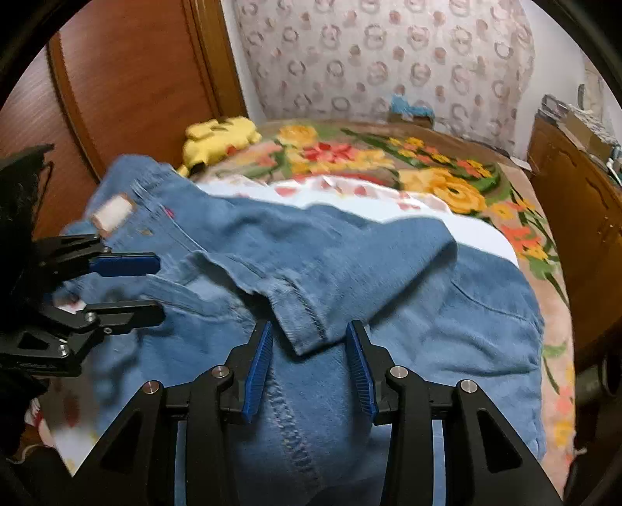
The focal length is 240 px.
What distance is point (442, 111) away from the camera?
130.7cm

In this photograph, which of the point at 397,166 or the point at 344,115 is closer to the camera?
the point at 397,166

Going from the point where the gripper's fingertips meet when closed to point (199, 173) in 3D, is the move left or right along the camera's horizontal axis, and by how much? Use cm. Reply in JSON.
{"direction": "left", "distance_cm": 43.1}

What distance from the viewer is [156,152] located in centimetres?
82.8

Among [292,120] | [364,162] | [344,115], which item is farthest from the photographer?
[344,115]

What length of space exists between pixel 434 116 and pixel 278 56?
4.244 feet

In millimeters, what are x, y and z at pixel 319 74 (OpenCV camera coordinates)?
(118, -1488, 1468)

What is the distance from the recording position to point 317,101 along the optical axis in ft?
5.48

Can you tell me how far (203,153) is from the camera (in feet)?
2.76

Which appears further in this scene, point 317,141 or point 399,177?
point 317,141

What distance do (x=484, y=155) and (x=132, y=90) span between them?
154.9 cm

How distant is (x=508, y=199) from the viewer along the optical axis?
0.64 m

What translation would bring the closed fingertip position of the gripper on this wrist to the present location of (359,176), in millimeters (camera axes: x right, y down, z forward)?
(183, -343, 644)

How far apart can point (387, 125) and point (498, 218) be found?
2.397 ft

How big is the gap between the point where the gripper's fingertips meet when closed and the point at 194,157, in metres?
0.96

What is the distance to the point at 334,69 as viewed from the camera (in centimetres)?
139.2

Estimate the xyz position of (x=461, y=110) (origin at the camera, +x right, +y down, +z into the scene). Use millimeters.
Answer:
(1116, -1115, 1213)

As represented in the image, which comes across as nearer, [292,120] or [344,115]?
[292,120]

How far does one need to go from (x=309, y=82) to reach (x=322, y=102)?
8.31 inches

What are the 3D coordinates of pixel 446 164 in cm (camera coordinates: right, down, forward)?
(55.8, -40.7, 79.1)

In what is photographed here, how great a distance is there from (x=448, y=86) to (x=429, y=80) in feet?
0.47

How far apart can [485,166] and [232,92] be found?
1860 mm

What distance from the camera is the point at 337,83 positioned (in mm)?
1485

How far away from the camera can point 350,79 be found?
1.42 meters

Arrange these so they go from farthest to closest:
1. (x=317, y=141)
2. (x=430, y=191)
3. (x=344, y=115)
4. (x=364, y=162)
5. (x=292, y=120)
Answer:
1. (x=344, y=115)
2. (x=292, y=120)
3. (x=317, y=141)
4. (x=364, y=162)
5. (x=430, y=191)

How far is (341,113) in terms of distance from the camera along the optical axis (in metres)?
1.68
